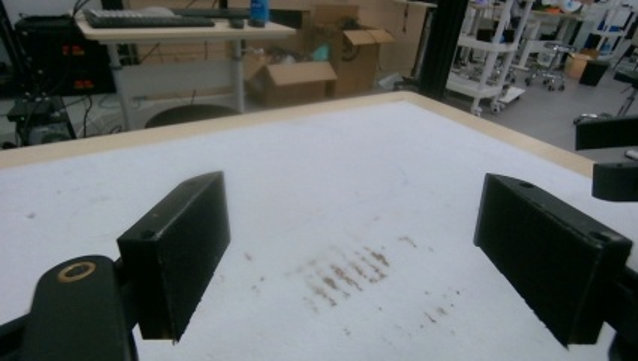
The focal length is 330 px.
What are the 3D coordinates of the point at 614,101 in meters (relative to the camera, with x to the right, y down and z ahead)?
(2.770, -0.750, 3.048)

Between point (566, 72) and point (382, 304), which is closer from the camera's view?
point (382, 304)

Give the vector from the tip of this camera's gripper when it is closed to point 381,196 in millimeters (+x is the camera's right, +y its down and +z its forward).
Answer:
(49, 7, 196)

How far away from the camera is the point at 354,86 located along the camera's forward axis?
2.649 meters

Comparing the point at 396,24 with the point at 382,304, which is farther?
the point at 396,24

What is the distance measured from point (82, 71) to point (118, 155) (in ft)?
7.833

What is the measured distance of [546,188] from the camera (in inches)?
13.82

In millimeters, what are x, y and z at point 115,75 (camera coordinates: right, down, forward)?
(-911, -469, 1444)

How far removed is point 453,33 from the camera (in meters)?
1.224

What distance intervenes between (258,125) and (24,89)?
7.821ft

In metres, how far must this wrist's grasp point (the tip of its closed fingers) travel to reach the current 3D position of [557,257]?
0.061

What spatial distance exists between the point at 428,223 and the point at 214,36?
1.181 metres

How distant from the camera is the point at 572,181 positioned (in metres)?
0.371

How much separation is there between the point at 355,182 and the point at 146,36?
110.3 cm

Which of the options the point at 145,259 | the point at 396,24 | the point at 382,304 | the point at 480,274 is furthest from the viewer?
the point at 396,24

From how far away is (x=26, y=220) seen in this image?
9.62 inches

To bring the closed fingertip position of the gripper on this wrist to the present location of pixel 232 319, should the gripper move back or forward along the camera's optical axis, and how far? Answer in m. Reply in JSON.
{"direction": "forward", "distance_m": 0.075}

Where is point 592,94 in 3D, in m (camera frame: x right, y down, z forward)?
(2.700, -0.867, 3.214)

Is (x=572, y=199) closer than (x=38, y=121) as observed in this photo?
Yes

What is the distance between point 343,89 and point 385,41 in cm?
47.9

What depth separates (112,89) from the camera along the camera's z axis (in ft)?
7.544

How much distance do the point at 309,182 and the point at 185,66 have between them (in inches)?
60.91

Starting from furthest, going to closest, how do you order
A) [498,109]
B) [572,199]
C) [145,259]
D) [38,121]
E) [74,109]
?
[498,109]
[74,109]
[38,121]
[572,199]
[145,259]

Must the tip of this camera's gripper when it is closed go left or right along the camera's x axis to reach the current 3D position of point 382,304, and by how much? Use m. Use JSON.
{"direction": "right", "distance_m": 0.030}

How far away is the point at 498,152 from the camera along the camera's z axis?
1.381 ft

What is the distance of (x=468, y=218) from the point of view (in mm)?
292

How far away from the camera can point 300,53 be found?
8.453 feet
